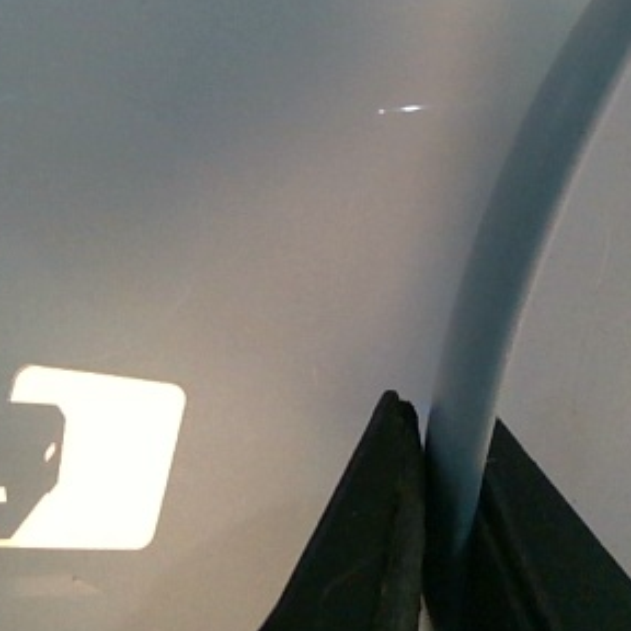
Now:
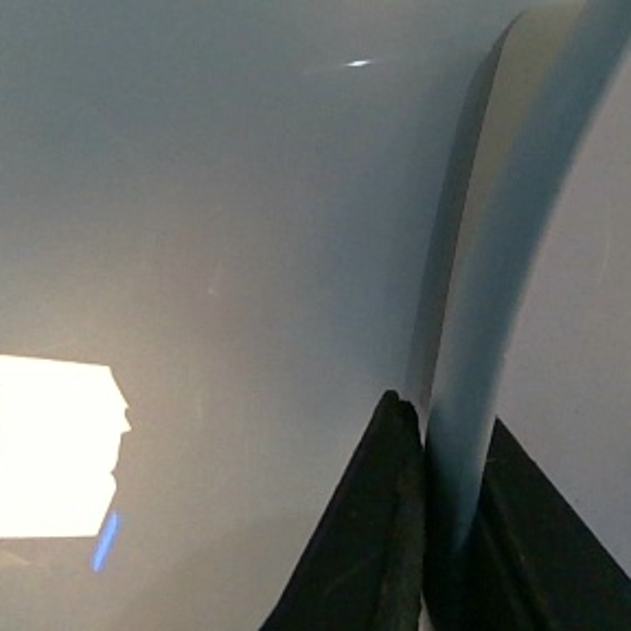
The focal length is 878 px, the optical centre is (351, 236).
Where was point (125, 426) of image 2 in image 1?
[175, 440]
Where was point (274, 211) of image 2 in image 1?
[323, 227]
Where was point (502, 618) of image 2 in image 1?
on the gripper
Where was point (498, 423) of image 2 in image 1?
on the gripper
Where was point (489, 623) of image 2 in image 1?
on the gripper
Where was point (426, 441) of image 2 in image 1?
on the gripper
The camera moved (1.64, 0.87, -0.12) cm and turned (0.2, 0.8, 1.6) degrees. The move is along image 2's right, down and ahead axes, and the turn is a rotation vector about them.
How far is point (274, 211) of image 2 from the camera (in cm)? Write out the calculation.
Same point in image 1: (323, 227)
Lens distortion: small
With the camera's turn undone = (323, 227) rotated by (-0.2, -0.8, -1.6) degrees = (311, 231)
Parallax in x = 311 - 274 = 37 px
Pixels from centre = 311 - 351 = -40 px
Depth = (focal length * move right - pixels from centre * move ahead) / parallax = (878 * 1.64 - (-40) * (-0.12)) / 37 = (1439.92 - 4.8) / 37 = 1435.12 / 37 = 38.8 cm
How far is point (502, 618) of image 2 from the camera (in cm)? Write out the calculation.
Same point in image 1: it moves with the camera, so can't triangulate
Depth by eye: about 7.2 cm
